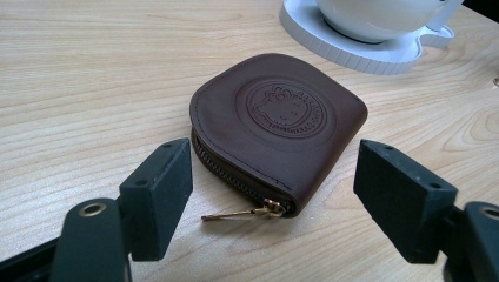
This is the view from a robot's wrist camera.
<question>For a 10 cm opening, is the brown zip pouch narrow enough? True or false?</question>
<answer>true</answer>
